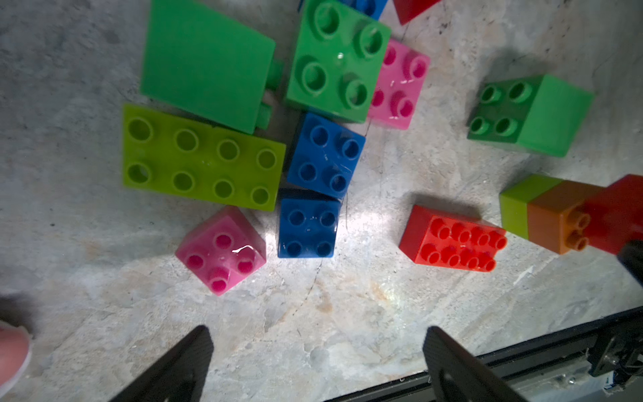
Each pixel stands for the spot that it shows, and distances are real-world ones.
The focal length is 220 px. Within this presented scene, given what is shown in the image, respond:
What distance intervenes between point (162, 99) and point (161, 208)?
0.060 m

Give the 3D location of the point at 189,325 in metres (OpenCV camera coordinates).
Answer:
(-0.080, 0.071, 0.142)

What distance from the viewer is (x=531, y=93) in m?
0.115

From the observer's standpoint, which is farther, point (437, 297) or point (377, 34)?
point (437, 297)

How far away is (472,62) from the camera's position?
0.439ft

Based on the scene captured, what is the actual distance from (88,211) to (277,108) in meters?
0.104

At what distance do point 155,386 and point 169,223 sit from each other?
0.077 metres

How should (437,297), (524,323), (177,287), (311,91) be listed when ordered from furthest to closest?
(524,323) > (437,297) > (177,287) > (311,91)

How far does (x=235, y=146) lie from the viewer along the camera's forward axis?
9.4 centimetres

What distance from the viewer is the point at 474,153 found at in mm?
154

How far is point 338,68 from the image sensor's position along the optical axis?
0.081 metres

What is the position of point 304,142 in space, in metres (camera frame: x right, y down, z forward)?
(-0.006, -0.027, 0.103)

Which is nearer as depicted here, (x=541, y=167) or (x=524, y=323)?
(x=541, y=167)

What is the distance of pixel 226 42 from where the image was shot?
0.077 metres

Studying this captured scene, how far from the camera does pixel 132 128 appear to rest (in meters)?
0.086

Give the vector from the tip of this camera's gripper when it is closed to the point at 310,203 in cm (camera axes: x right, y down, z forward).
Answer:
(-0.4, -5.1, 1.9)

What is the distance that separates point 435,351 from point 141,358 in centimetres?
16.9

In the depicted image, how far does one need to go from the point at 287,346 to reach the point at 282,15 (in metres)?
0.191

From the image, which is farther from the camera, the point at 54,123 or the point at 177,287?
the point at 177,287

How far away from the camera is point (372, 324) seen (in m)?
0.181

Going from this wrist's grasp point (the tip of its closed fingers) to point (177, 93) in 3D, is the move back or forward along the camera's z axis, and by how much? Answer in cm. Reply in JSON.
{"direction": "back", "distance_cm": 1.8}

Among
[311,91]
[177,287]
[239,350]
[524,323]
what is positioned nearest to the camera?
[311,91]

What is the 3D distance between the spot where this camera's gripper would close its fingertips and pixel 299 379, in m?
0.118

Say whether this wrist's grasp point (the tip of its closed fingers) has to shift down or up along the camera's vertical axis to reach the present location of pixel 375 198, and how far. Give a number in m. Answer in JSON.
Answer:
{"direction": "up", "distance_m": 0.054}

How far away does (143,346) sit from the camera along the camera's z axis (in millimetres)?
139

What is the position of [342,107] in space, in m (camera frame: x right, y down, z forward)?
(0.009, -0.035, 0.085)

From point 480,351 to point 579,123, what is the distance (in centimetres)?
21.1
